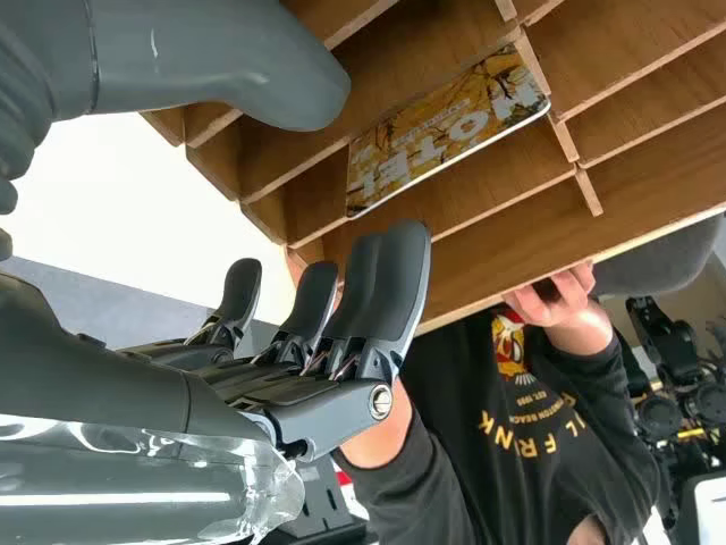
### Camera distance of the card at (445, 130)? Round it. Say it as you would aloud.
Four inches

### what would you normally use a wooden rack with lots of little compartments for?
it's for storing and sorting small items like cards, keys or mail.

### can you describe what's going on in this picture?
a grey robot hand with black finger pads is reaching near a wooden shelf divided into compartments, with a hotel card sitting in it. a person in a black printed sweatshirt is holding the edge of the shelf. the whole view looks tilted or upside down.

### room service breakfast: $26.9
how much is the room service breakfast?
$26.9

